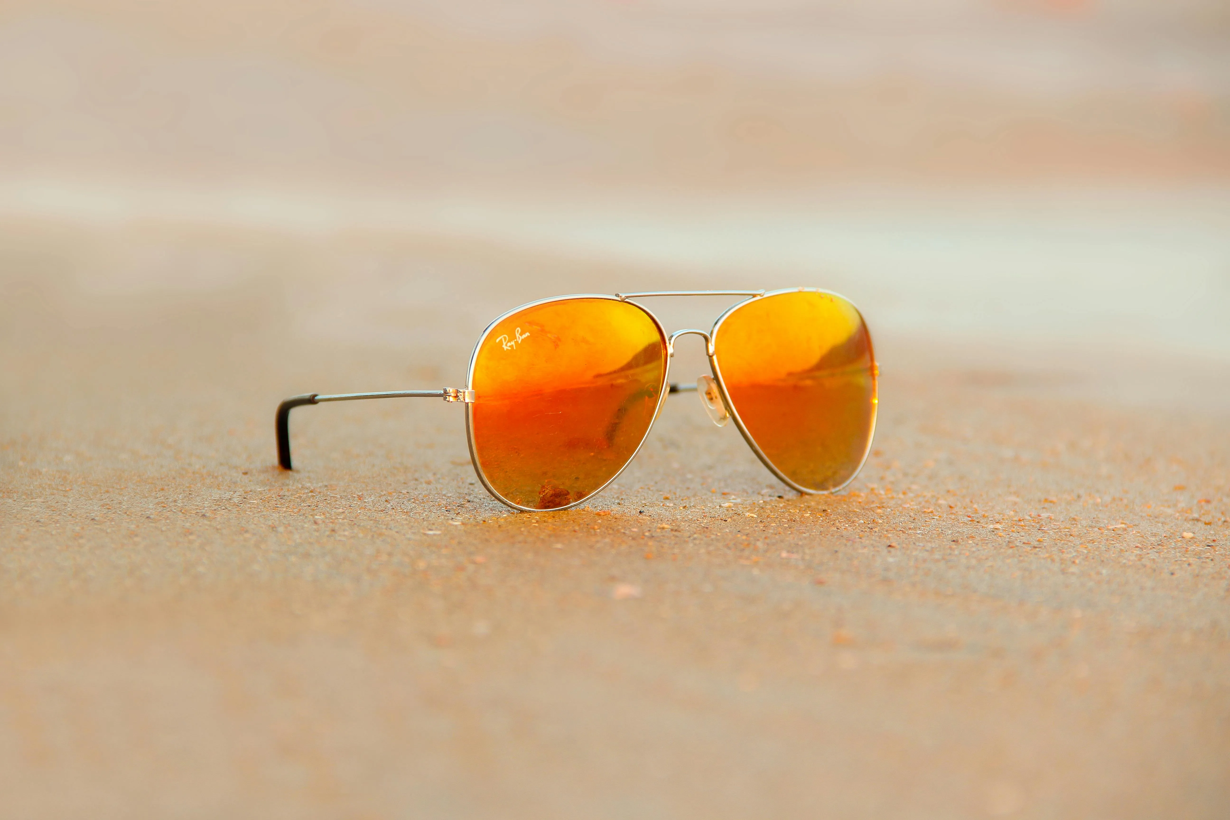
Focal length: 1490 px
Say how much deeper the gold metal frame @ [664, 386] sits than the surface at [768, 673].
[1] 19.8 cm [2] 10.2 cm

[2] 10.2 cm

If I drew a straight line from the aviator sunglasses @ [620, 386] to the gold metal frame @ [664, 386], how long would it be? I need it in centimeters.

1.3 cm

Guess how far the orange mirrored lens @ [563, 398] is from the lens.
[1] 35.8 cm [2] 68.1 cm [3] 9.9 cm [4] 18.8 cm

[1] 35.8 cm

The black temple tip @ [286, 426] is how far from the orange mirrored lens @ [563, 398]?
[1] 14.0 cm [2] 8.5 cm

[2] 8.5 cm

What's the distance from my viewpoint to the aviator sunglasses @ [620, 386]?
[1] 36.4 cm [2] 25.7 cm [3] 18.2 cm [4] 51.6 cm

[1] 36.4 cm

Estimate the distance from the camera to the surface at [751, 411].
[1] 38.2 cm [2] 21.4 cm [3] 6.7 cm [4] 11.9 cm

[1] 38.2 cm

how far behind the surface at [429, 665], depth-wise, is the black temple tip @ [286, 426]?
[1] 12.8 cm [2] 4.9 cm [3] 8.0 cm [4] 20.7 cm

[1] 12.8 cm

Tell me the distance from the viewpoint to the surface at [749, 662].
[1] 27.3 cm [2] 56.8 cm [3] 118.0 cm

[1] 27.3 cm

